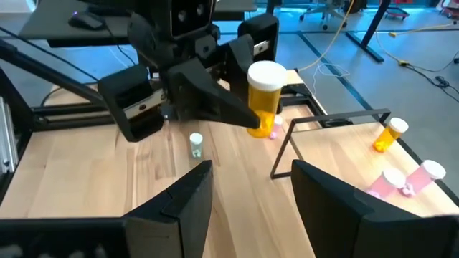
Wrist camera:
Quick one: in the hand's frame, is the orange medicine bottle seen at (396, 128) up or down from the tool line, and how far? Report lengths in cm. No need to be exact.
In gripper coordinates, the vertical correction needed to align with the orange medicine bottle seen at (396, 128) is 7 cm down.
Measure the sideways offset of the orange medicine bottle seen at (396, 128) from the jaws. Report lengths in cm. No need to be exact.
For the orange medicine bottle seen at (396, 128): 24 cm right.
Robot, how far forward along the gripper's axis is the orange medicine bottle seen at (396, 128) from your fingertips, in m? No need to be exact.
0.24 m along the approach axis.
